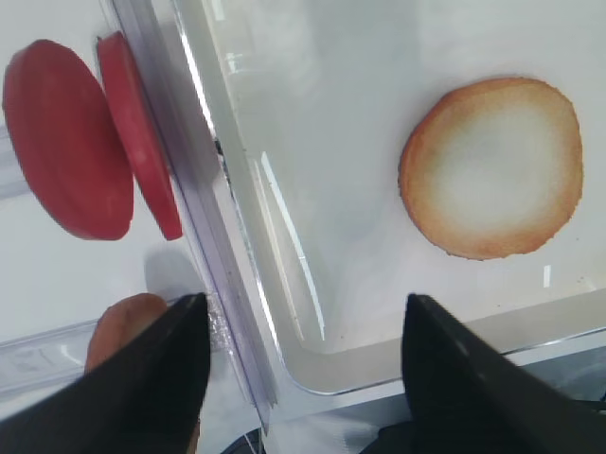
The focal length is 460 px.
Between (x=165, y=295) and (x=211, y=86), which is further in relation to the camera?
(x=165, y=295)

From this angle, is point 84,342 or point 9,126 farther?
point 84,342

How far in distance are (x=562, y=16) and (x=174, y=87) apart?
0.629ft

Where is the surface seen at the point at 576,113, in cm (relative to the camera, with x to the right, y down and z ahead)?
(14.2, -4.9, 24.5)

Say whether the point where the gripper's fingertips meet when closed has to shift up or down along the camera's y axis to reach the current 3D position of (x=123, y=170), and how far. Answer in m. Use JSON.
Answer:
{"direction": "up", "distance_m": 0.043}

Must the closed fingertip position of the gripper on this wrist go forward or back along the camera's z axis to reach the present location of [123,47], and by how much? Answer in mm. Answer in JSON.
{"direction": "forward", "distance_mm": 41}

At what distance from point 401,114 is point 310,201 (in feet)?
0.22

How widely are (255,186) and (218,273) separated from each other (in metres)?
0.06

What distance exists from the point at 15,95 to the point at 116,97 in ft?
0.10

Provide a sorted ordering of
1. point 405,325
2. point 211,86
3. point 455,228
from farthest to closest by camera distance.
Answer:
point 455,228 → point 211,86 → point 405,325

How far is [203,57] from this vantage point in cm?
22.0

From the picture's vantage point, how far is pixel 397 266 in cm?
27.0

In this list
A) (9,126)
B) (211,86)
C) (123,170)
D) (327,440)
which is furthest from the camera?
(327,440)

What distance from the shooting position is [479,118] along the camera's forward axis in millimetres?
230

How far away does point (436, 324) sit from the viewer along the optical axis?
0.10m

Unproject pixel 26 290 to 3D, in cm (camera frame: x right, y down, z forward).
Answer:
(-15.3, 4.7, 25.8)

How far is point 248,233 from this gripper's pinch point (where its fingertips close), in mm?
123

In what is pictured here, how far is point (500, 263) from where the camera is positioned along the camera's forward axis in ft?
0.90

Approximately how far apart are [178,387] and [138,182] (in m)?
0.09

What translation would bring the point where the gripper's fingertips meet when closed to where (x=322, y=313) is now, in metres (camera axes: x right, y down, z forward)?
(0.010, 0.037, 0.157)

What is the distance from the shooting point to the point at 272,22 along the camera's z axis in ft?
0.72

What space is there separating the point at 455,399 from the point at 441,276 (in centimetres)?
19.7

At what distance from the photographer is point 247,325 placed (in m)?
0.28

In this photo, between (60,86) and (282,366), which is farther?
(282,366)

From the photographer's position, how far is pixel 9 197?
0.786ft

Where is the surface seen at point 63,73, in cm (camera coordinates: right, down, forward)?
(-9.0, -5.0, 17.6)

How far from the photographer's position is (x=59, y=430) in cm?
6.2
